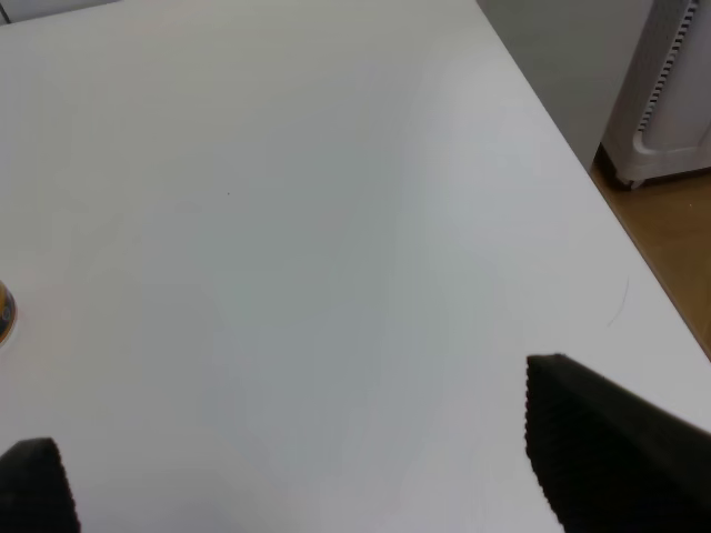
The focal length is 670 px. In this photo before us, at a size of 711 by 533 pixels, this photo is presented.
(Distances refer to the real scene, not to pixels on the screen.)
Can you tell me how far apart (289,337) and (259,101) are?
0.214 m

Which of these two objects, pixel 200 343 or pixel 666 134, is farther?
pixel 666 134

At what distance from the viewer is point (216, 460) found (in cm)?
33.1

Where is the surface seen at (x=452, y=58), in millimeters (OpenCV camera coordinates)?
(79, -167, 530)

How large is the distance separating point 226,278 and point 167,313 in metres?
0.040

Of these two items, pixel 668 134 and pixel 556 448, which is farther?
pixel 668 134

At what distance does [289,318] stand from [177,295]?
0.070 m

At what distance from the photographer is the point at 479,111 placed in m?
0.489

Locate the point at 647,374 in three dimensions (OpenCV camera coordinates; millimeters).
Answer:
(153, 54, 351)

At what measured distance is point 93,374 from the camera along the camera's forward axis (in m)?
0.365

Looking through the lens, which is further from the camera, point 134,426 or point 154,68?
point 154,68

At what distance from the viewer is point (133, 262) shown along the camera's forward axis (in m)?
0.413

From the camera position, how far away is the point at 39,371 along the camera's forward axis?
368mm

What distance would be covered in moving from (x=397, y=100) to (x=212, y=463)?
11.71 inches

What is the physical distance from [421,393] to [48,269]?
0.240m

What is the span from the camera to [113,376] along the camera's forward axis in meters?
0.363

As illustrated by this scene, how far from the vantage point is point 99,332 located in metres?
0.382

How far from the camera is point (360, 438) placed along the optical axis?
13.20 inches

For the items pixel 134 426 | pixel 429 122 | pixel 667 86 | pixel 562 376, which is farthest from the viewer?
pixel 667 86

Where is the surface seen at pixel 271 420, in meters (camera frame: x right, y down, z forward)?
(-0.042, 0.077, 0.343)

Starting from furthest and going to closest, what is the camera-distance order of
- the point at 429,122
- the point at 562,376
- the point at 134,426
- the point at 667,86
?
1. the point at 667,86
2. the point at 429,122
3. the point at 134,426
4. the point at 562,376

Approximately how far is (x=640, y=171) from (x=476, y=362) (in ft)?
3.861

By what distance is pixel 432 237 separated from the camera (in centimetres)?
41.6
